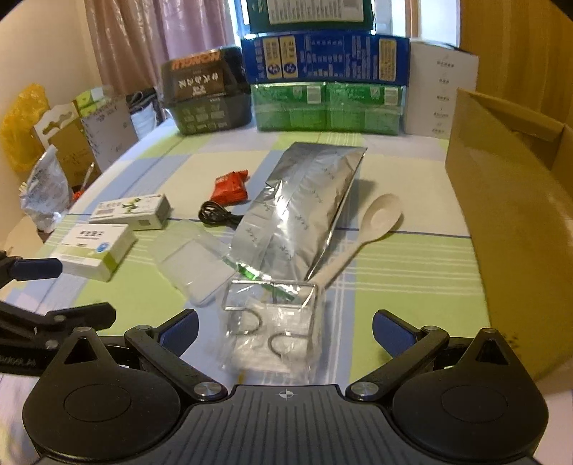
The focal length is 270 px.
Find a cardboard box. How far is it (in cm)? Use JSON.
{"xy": [440, 68], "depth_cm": 32.1}
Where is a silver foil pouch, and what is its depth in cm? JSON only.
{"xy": [283, 234], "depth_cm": 23.4}
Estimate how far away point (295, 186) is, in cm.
24.6
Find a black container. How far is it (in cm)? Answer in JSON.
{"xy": [206, 88], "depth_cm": 42.4}
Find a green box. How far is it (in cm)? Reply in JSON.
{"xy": [285, 105], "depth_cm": 42.3}
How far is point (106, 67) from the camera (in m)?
1.205
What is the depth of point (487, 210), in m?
0.202
